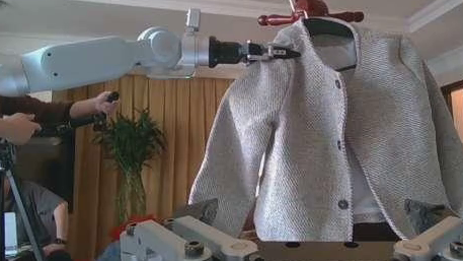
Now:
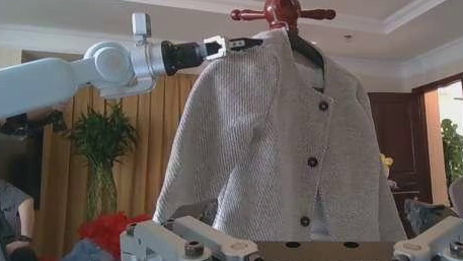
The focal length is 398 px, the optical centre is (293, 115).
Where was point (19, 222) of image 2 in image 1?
[55, 226]
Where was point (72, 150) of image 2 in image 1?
[103, 155]
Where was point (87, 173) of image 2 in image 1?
[117, 176]
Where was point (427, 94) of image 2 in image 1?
[453, 93]
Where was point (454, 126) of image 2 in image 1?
out of view
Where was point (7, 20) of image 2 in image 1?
[40, 30]
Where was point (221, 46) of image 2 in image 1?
moved
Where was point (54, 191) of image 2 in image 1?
[86, 194]
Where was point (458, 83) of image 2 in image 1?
out of view
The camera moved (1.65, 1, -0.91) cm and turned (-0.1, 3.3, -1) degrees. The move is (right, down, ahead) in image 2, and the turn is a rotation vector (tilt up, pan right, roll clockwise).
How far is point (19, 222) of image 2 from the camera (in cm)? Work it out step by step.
Same point in image 1: (55, 226)
Lens distortion: small
Corrected for the turn = (55, 226) rotated by (0.1, -3.3, 1) degrees = (21, 225)
Parallax in y = 225 − 222 = 3 px, too small to triangulate
Depth by eye ≈ 256.9 cm
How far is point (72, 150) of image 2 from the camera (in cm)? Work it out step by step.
Same point in image 1: (103, 155)
Lens distortion: small
Corrected for the turn = (103, 155) rotated by (0.1, -3.3, 1) degrees = (73, 152)
Parallax in y = 152 − 150 = 2 px, too small to triangulate
Depth by eye ≈ 449.1 cm
